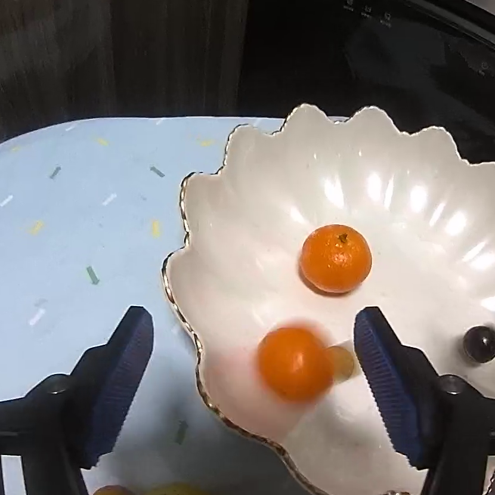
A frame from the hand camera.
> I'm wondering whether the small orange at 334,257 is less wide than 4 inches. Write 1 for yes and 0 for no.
1
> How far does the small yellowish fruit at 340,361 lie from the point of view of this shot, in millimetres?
roughly 189 millimetres
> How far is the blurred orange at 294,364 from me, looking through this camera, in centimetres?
roughly 16.9 centimetres
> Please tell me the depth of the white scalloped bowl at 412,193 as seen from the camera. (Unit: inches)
roughly 11.2 inches
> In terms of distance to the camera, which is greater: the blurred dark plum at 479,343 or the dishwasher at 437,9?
the dishwasher
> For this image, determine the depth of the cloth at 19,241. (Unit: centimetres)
roughly 23.9 centimetres
